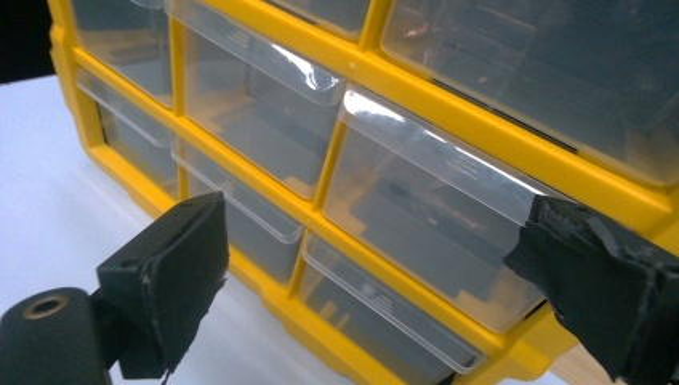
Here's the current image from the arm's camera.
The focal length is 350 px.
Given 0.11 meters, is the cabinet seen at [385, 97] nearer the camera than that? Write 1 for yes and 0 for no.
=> 0
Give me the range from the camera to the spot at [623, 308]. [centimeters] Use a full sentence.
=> In this image, the depth of the spot at [623, 308] is roughly 6.3 centimeters.
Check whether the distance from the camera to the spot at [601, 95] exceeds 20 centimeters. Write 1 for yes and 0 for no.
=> 0
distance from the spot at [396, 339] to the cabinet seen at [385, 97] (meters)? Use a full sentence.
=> The straight-line distance between the spot at [396, 339] and the cabinet seen at [385, 97] is 0.152 meters.
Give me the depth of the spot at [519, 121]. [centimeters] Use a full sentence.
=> Along the camera's viewing axis, the spot at [519, 121] is 12.7 centimeters out.
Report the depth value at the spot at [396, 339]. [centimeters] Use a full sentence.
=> The camera sees the spot at [396, 339] at a depth of 21.8 centimeters.
